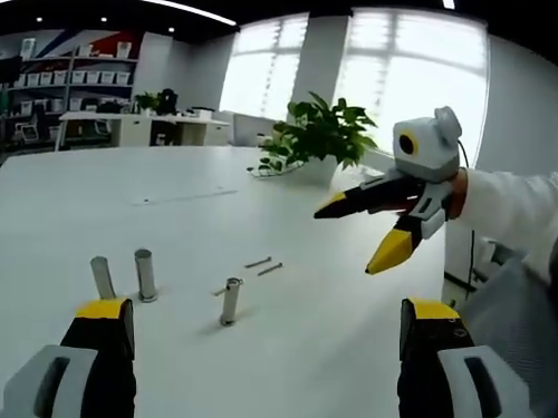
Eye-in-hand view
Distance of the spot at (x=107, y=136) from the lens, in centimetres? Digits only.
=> 330.3
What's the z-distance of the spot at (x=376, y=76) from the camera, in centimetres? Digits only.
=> 225.2
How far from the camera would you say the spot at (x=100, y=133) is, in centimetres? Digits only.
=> 329.4
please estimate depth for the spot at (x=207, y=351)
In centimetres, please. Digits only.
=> 20.1
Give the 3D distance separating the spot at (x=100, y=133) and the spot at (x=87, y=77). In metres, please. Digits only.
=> 1.580
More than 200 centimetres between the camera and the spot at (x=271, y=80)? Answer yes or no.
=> yes
